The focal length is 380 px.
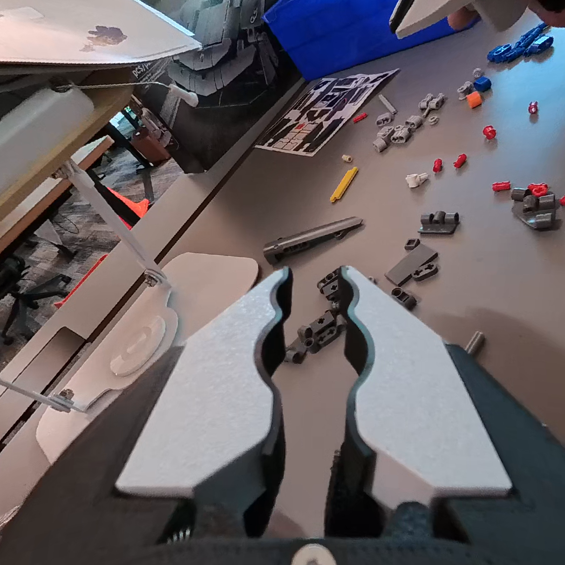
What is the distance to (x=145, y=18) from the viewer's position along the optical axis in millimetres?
327

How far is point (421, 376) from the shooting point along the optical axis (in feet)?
0.265

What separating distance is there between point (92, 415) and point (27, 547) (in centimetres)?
30.5

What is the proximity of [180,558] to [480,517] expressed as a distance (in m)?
0.045

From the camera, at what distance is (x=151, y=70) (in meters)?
0.530

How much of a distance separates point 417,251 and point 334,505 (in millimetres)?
156

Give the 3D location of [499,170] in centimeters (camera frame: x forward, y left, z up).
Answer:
(24.8, -14.9, 7.5)

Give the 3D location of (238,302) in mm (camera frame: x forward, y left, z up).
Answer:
(112, 12, -7)

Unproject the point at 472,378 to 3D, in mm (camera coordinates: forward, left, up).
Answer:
(79, -43, -22)

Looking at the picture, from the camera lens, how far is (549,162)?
22.8cm

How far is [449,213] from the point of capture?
0.238m

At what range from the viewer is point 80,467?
6.7cm

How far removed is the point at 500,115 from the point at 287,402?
0.268m

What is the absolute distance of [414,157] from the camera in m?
0.315

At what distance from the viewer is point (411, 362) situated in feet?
0.279

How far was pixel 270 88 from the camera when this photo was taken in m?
0.626

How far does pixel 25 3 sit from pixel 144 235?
0.295 metres
